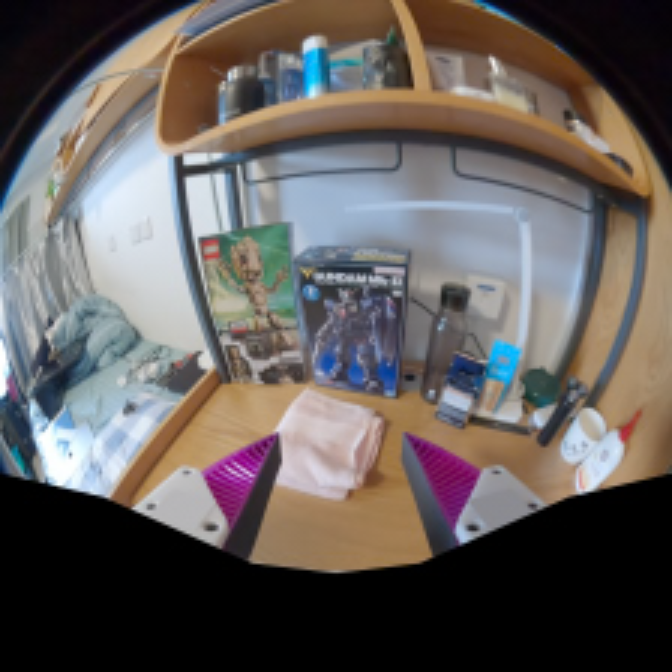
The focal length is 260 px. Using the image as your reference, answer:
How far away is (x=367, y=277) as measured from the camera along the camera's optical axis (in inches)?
16.27

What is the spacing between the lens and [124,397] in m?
0.749

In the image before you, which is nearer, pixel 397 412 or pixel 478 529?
pixel 478 529

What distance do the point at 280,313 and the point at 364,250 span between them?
8.46 inches

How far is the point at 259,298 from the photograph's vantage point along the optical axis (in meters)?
0.520

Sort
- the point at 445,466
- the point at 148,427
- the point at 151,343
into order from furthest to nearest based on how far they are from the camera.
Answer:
the point at 151,343
the point at 148,427
the point at 445,466

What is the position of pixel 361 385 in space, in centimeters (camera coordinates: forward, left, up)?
(56.4, -5.4, -11.0)

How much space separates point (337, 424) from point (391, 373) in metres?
0.149

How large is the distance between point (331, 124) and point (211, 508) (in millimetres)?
433

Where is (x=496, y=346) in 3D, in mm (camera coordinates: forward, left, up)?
(400, -281, -20)

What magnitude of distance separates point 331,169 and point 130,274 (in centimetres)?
105.9

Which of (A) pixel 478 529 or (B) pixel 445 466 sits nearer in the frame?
(A) pixel 478 529

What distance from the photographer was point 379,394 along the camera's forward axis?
22.22 inches

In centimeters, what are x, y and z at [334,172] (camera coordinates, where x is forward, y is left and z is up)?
(48.5, 0.5, 34.8)

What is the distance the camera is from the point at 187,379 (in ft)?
2.648

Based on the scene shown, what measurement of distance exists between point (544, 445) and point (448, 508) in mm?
527

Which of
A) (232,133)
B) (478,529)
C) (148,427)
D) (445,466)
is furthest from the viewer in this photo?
(148,427)

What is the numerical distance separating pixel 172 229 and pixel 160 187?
175 millimetres

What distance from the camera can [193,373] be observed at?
834 mm

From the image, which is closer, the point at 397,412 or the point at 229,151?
the point at 229,151

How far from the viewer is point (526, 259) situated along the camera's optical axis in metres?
0.347

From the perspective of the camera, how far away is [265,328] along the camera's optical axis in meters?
0.551

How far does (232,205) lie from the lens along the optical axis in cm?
56.0
